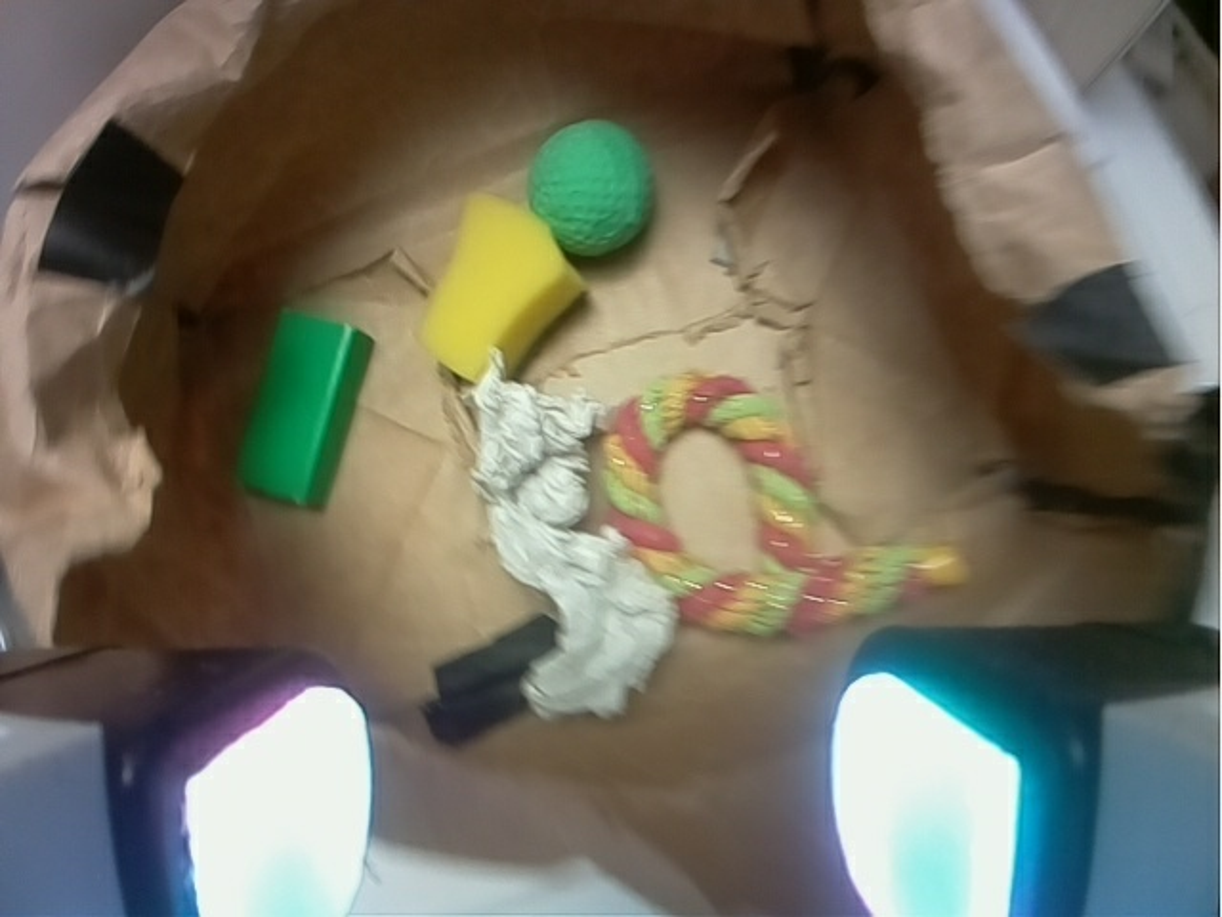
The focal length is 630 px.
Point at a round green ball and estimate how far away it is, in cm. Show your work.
Location: (592, 188)
Edge pixels: (546, 223), (644, 150)
Size in pixels = sqrt((644 - 546)^2 + (223 - 150)^2) = 122 px
Physical size ≈ 3.8 cm
Distance = focal length * physical size / size in pixels = 630 * 3.8 / 122 = 19.6 cm
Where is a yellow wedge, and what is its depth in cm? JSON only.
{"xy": [499, 285], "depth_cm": 19.1}
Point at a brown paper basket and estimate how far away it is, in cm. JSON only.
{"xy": [917, 94], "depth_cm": 12.2}
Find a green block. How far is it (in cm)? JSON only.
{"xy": [304, 409], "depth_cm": 20.9}
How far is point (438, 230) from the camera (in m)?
0.22
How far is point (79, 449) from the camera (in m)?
0.13
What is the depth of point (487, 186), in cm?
22.4
